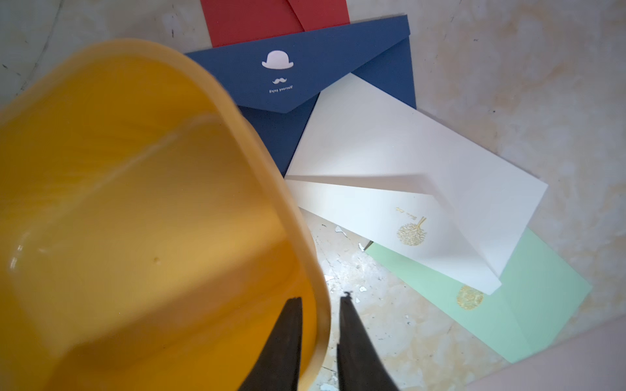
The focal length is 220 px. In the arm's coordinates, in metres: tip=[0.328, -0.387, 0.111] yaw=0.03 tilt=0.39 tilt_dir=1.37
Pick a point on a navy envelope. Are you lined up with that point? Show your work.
Navy envelope: at (275, 74)
Where the gripper would land: (315, 311)
Error right in the picture ~ -0.022 m
Error up in the picture ~ 0.125 m
Picture right, in the arm's axes = (cos(yaw), sin(yaw)) = (cos(0.03), sin(0.03)) = (1.000, 0.030)
Picture up, in the arm's axes = (-sin(yaw), cos(yaw)) = (-0.030, 1.000)
Move = error right * picture right + error up * picture up = -0.022 * (1.000, 0.030) + 0.125 * (-0.030, 1.000) = (-0.026, 0.124) m
Target = tip + move = (0.328, -0.387) + (-0.026, 0.124) = (0.302, -0.263) m
Length of the move = sqrt((-0.026)**2 + 0.124**2) = 0.127 m
Lined up (within 0.02 m)? 0.127 >= 0.02, so no
